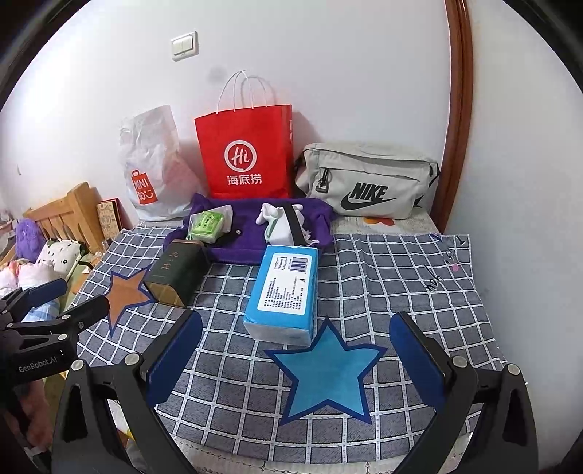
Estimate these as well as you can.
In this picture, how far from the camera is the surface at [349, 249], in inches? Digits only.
18.0

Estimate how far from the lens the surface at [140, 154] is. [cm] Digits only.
43.4

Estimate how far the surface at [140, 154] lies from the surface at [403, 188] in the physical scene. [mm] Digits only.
677

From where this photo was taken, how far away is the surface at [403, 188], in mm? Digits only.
506

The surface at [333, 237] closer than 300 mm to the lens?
No

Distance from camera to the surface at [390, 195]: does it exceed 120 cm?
No

